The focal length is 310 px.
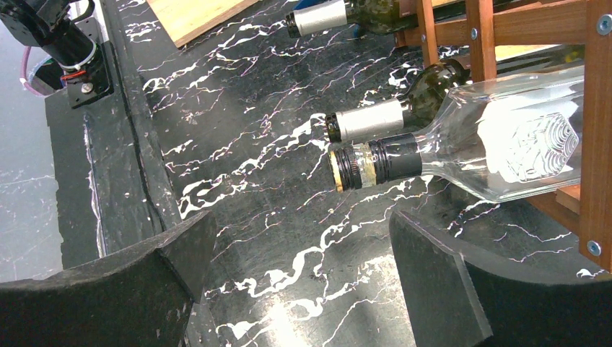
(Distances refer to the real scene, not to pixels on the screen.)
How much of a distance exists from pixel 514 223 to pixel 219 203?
1.054 ft

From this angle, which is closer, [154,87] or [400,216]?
[400,216]

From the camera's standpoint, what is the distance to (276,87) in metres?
0.433

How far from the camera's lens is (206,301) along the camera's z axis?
1.095 ft

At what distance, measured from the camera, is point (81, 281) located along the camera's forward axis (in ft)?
0.218

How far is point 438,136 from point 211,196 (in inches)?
11.03

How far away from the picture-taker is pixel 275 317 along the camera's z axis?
0.315m

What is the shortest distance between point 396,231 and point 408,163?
6.6cm

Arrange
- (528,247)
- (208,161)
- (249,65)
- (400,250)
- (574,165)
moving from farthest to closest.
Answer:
1. (249,65)
2. (208,161)
3. (528,247)
4. (574,165)
5. (400,250)

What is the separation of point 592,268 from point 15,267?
0.638 metres

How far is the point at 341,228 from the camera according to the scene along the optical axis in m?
0.339

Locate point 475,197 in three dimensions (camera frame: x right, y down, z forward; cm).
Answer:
(17.7, 2.2, 32.7)

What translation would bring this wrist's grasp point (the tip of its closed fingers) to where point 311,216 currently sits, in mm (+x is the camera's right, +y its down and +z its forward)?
(7, 25, 201)

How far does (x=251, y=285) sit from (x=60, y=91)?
462 millimetres

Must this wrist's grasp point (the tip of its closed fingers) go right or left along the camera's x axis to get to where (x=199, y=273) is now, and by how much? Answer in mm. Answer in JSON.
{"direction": "left", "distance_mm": 41}

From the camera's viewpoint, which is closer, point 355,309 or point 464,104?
point 464,104

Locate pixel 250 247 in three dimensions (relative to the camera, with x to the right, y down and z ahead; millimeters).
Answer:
(-63, 79, 349)

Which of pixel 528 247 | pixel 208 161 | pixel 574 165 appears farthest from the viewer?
pixel 208 161

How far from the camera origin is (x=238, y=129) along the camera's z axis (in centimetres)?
41.5

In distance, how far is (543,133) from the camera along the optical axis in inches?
6.48

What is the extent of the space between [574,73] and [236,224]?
319mm

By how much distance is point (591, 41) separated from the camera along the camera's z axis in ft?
0.441

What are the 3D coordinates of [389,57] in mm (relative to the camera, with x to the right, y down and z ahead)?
(112, -160, 420)

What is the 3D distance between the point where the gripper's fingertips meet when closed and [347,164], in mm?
58

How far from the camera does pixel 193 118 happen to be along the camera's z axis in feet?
1.435

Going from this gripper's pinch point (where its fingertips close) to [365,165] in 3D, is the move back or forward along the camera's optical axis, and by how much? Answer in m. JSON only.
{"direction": "forward", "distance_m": 0.043}

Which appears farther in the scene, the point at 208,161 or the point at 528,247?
the point at 208,161
